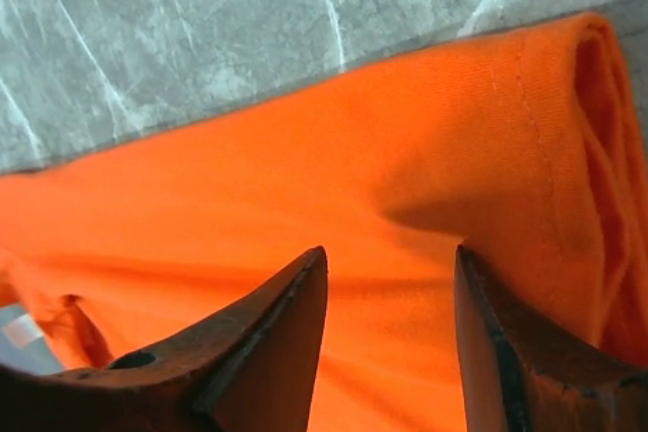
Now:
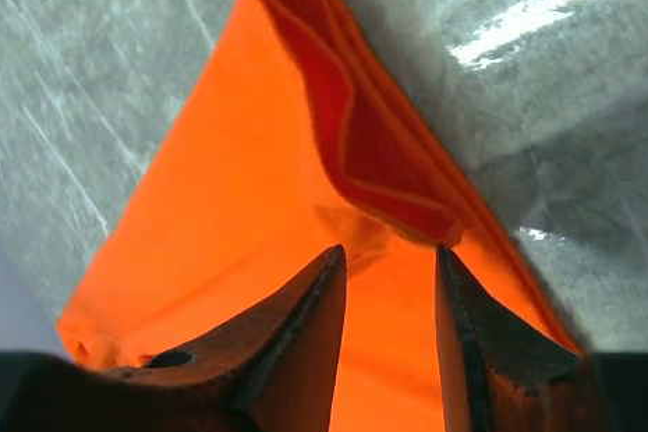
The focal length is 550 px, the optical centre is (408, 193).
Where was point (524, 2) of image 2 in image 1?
out of view
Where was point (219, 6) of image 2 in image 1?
[381, 8]
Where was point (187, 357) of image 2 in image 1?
on the gripper
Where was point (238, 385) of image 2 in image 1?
on the gripper
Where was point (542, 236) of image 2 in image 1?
out of view
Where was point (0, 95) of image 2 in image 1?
out of view
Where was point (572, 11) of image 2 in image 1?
out of view
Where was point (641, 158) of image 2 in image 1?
out of view
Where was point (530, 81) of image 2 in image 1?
out of view
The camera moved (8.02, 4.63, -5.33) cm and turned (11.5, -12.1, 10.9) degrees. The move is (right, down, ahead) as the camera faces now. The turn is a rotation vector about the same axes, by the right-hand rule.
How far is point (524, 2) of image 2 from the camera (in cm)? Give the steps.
Same point in image 1: out of view, so can't triangulate
Depth by eye ~ 11.9 cm
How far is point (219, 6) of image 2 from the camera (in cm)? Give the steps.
Same point in image 1: (381, 8)
Lens distortion: small
With the camera's turn undone = (381, 8) rotated by (-11.5, 12.1, -10.9) degrees = (473, 121)
Parallax in x = 473 - 219 = 254 px
Pixels from centre = 473 - 408 = 65 px
Depth = (focal length * move right - pixels from centre * move ahead) / parallax = (550 * 8.02 - 65 * (-5.33)) / 254 = (4411 - (-346.45)) / 254 = 4757.45 / 254 = 18.7 cm
